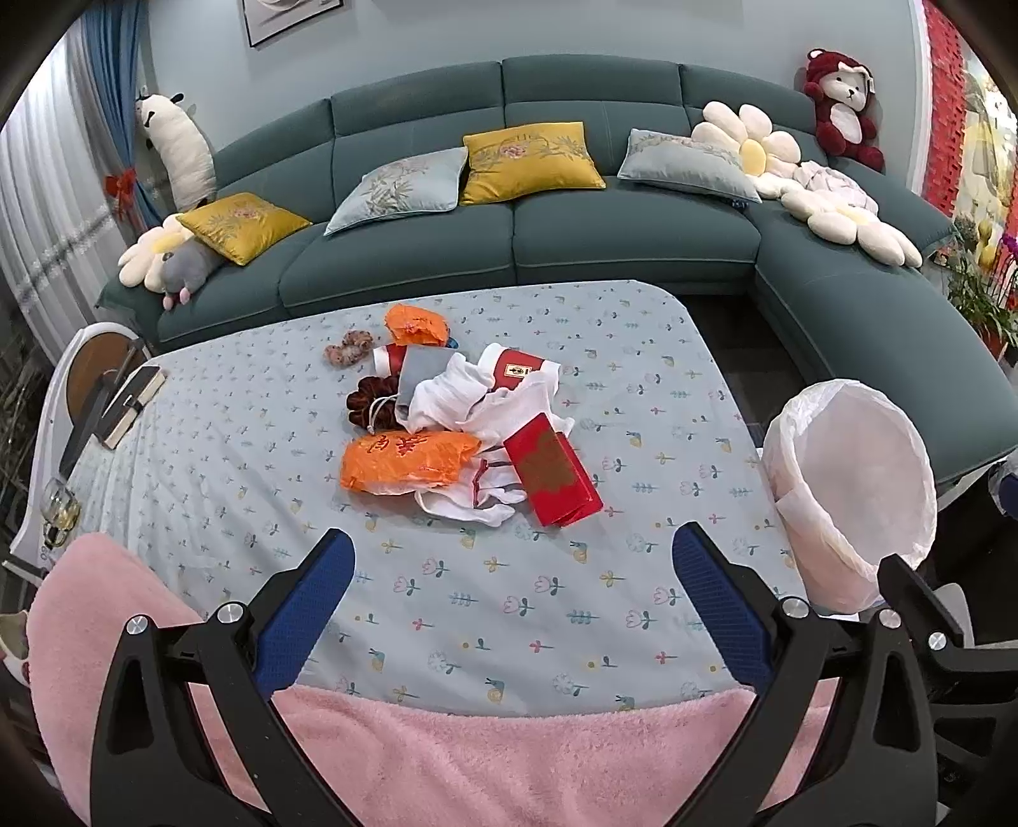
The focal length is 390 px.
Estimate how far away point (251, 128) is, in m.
1.174
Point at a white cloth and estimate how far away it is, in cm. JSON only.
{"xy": [485, 478], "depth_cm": 36.3}
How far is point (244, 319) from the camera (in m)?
1.011
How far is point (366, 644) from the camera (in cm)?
26.9
